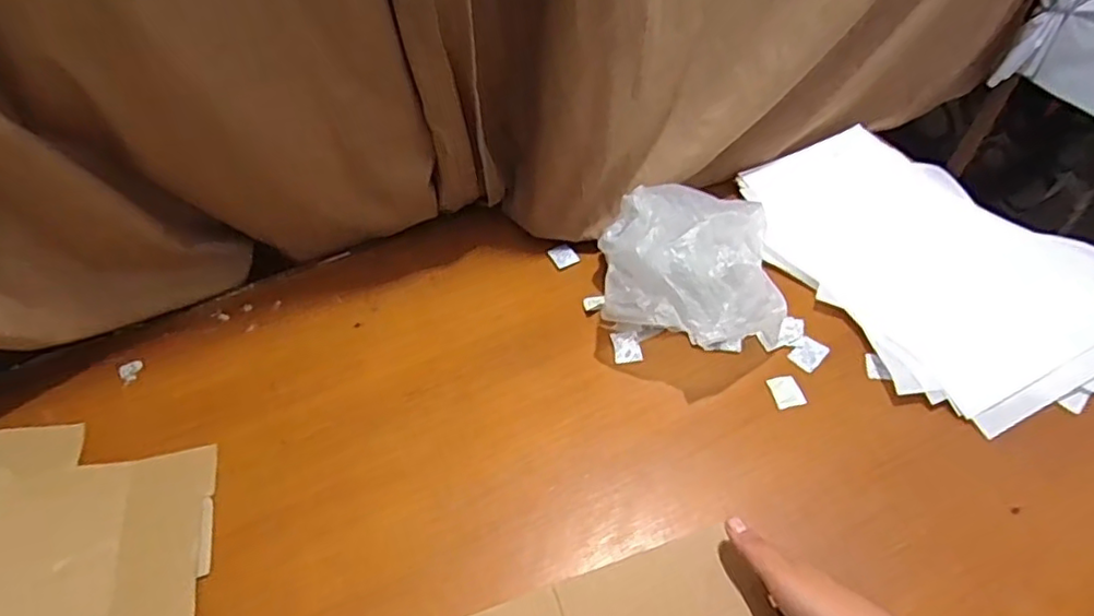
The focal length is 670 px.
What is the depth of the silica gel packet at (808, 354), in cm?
72.1
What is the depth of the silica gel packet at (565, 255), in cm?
82.6
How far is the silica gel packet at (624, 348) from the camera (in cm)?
73.7
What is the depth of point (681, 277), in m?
0.656
